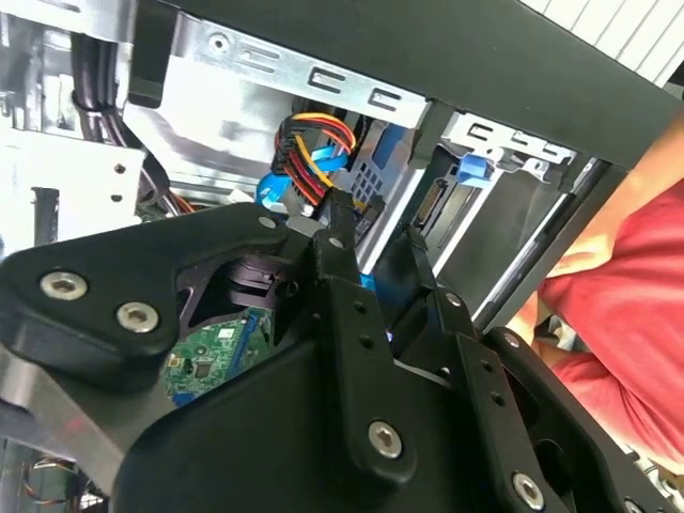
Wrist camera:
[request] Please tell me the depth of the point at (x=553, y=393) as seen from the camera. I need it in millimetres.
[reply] Looks like 100 millimetres.
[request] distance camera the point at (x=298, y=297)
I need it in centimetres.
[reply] Around 10.8 centimetres.
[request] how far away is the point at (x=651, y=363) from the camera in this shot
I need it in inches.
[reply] 25.7 inches, roughly.
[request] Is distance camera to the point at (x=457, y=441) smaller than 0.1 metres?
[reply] yep
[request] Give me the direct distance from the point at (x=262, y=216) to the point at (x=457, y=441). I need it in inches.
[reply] Straight line: 2.7 inches.
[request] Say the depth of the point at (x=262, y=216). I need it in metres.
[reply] The depth is 0.111 metres.
